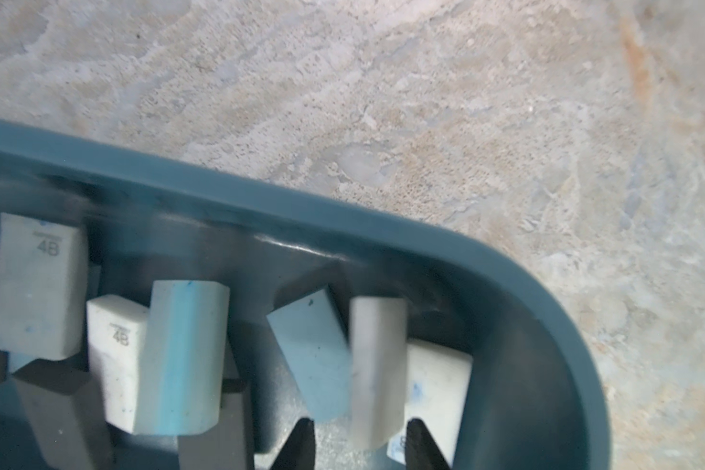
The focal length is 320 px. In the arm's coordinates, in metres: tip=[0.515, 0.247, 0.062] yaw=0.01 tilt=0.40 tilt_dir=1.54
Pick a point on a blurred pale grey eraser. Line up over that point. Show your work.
Blurred pale grey eraser: pixel (377, 365)
Going straight down, the gripper lands at: (364, 421)
Error right in the picture ≈ 0.003 m
Error up in the picture ≈ 0.016 m
Picture right, in the arm's axes = (cos(yaw), sin(yaw)) = (cos(0.01), sin(0.01)) = (1.000, 0.010)
Picture up, in the arm's axes = (-sin(yaw), cos(yaw)) = (-0.010, 1.000)
Move = error right × picture right + error up × picture up = 0.003 × (1.000, 0.010) + 0.016 × (-0.010, 1.000) = (0.003, 0.016) m
Target = tip + move = (0.515, 0.247) + (0.003, 0.016) = (0.518, 0.263) m
Distance to move = √(0.003² + 0.016²) = 0.016 m
Lined up to begin with (within 0.02 m)? 0.016 < 0.02, so yes
